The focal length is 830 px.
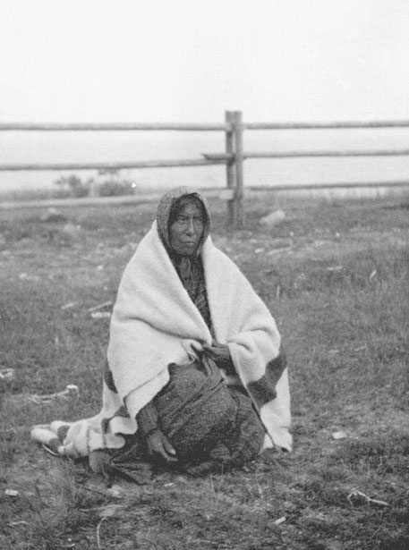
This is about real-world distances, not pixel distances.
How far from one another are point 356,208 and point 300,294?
163 inches

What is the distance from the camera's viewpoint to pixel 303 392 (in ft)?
16.6

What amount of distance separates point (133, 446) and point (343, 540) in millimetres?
1186

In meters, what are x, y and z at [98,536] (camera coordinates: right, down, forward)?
(-0.42, 1.03, 3.25)

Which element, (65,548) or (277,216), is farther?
(277,216)

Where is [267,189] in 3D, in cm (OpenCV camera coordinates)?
(78, -107, 1031)

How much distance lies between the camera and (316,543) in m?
3.16

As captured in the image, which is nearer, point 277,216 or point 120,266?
point 120,266

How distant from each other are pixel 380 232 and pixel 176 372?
19.2 ft

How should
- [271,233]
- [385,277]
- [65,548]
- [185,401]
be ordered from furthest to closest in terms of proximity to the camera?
[271,233] → [385,277] → [185,401] → [65,548]

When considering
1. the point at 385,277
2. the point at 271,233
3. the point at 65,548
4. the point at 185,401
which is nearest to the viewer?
the point at 65,548

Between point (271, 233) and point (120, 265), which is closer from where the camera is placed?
point (120, 265)

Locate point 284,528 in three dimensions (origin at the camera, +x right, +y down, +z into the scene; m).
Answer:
(0.32, 1.02, 3.30)

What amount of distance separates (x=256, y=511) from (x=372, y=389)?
1.81 metres

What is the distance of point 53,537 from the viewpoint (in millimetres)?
3236

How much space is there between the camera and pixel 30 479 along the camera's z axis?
390 centimetres

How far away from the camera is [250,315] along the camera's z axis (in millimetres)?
4230

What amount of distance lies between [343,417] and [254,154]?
20.4ft

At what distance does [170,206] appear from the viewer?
3969 mm

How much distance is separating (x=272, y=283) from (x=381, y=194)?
6.02 meters

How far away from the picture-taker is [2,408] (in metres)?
4.95

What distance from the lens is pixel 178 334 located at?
3957mm

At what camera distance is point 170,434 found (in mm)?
3828
